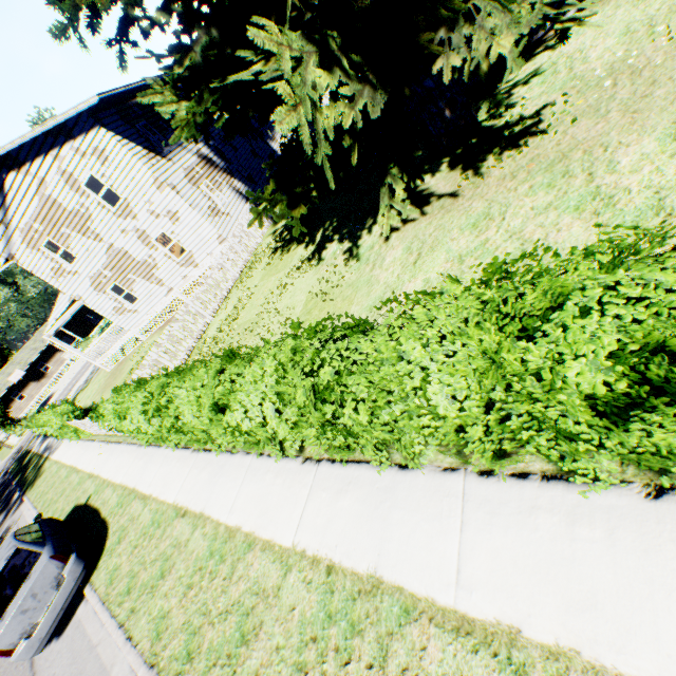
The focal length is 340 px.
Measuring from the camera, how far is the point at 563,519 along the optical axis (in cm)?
275

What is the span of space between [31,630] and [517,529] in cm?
934

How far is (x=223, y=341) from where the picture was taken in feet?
36.9

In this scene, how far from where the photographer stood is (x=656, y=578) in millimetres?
2256

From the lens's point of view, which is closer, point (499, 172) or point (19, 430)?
point (499, 172)

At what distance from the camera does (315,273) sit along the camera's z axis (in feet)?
31.7

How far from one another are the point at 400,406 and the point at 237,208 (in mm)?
19413

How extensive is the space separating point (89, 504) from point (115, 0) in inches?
485

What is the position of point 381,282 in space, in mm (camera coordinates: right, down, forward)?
(903, -1142, 6961)

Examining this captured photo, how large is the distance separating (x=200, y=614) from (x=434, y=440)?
4.30 metres

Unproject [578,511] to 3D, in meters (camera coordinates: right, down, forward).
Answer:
(1.93, 1.40, 2.72)

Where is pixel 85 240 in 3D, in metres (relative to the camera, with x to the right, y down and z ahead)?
(-13.05, -5.04, 17.44)

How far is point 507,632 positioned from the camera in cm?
257

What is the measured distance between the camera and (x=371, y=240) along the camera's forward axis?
27.8ft

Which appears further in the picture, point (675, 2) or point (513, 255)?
point (675, 2)

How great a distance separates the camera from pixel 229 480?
20.4ft

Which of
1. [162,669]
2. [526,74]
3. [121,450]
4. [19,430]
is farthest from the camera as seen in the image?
[19,430]

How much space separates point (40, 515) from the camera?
30.4ft

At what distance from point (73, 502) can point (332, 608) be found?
40.7 feet

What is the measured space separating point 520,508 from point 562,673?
1040 millimetres

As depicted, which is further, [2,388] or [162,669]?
[2,388]

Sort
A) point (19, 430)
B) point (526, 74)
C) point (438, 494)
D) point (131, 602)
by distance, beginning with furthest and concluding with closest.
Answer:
point (19, 430)
point (526, 74)
point (131, 602)
point (438, 494)

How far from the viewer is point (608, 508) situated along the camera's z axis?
8.56 feet
